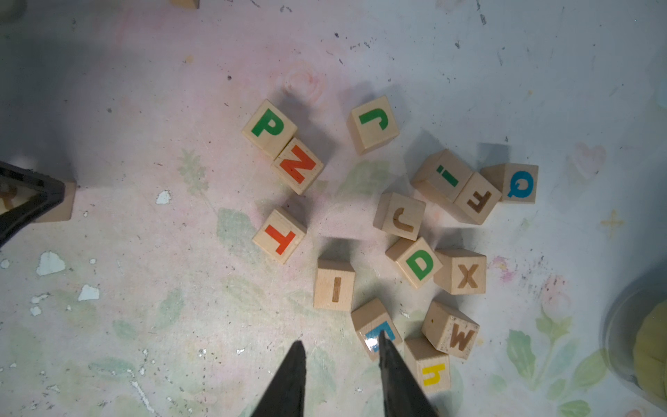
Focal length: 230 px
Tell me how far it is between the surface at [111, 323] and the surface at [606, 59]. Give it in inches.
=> 19.6 inches.
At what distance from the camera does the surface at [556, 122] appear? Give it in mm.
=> 222 millimeters.
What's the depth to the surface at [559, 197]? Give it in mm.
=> 226 millimeters.
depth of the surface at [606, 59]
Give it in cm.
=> 22.3 centimeters.
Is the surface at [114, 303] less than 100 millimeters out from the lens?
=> No.
